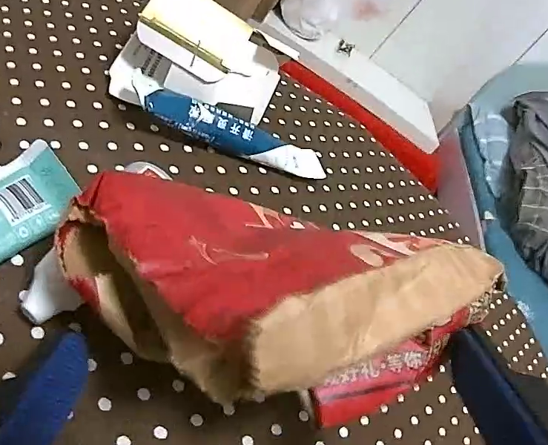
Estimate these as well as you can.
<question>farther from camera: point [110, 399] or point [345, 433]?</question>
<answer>Point [345, 433].</answer>
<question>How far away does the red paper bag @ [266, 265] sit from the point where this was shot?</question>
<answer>About 9.3 cm.</answer>
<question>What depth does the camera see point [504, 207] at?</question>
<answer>About 115.7 cm.</answer>
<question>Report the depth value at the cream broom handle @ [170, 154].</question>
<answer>Can't see any cream broom handle.</answer>
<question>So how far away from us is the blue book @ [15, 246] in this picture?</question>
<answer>Not visible.</answer>
